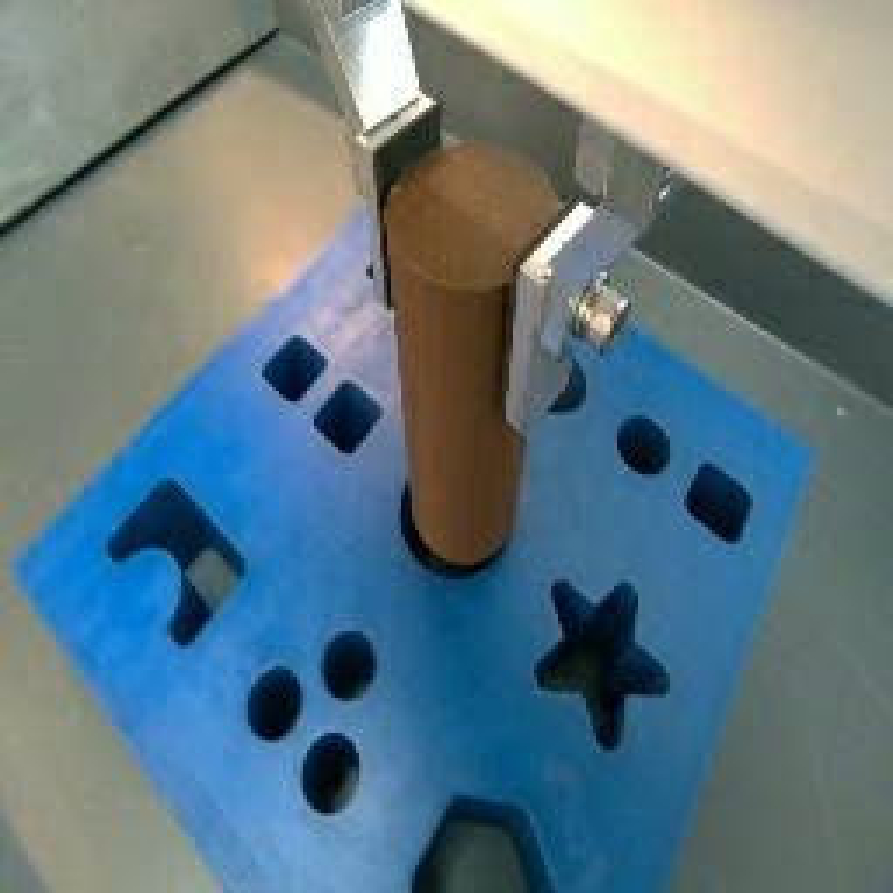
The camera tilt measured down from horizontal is 56 degrees.
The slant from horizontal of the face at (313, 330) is 2 degrees.
